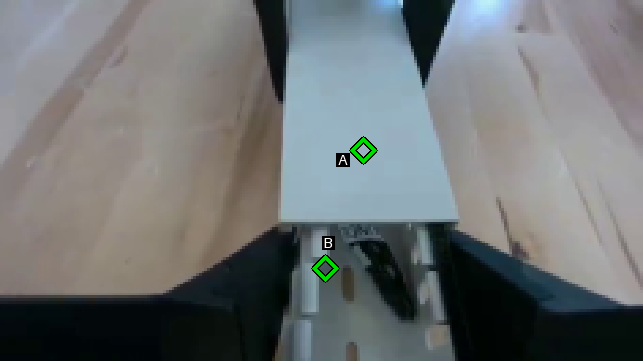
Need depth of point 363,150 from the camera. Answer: 10.0 cm.
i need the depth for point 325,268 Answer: 13.5 cm.
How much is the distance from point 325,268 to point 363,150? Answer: 5.8 cm.
